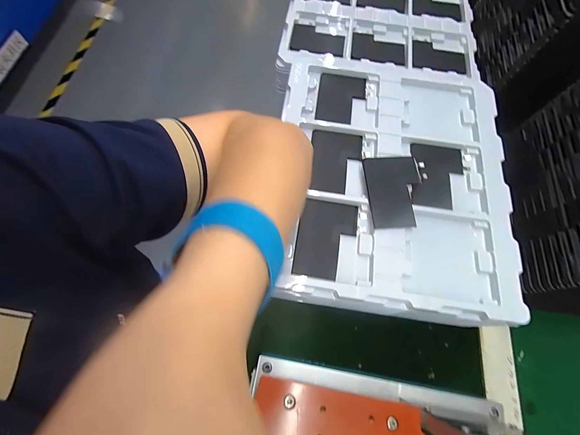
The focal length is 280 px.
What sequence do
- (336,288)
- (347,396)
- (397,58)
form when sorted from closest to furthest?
1. (347,396)
2. (336,288)
3. (397,58)

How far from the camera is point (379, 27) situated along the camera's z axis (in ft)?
1.578

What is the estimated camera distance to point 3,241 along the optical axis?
0.149 m

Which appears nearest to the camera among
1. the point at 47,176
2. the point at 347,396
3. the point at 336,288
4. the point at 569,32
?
the point at 47,176

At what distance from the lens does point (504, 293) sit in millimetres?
289

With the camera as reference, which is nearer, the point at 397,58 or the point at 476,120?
the point at 476,120

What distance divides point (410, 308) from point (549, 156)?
0.787 ft

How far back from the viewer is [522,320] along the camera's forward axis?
27.7 cm

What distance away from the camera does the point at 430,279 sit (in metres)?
0.297

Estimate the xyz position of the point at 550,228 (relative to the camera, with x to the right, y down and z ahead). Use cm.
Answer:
(28.1, 1.2, 30.4)

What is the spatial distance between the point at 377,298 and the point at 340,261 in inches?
2.02

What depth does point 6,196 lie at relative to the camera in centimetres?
15.2

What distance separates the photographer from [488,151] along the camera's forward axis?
0.352 metres

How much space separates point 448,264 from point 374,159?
14.3 centimetres

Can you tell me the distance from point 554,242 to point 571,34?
0.824 ft

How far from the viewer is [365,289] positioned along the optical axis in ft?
0.936

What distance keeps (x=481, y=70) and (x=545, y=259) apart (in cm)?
31.4

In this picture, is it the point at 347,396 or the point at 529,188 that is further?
the point at 529,188

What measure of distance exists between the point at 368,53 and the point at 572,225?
0.361 m

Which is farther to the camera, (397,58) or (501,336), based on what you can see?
(397,58)

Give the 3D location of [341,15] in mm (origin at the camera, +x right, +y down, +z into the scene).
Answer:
(88, -348, 484)

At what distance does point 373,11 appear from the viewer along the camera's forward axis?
19.44 inches

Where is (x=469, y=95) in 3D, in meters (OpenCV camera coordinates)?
(0.250, -0.170, 0.392)
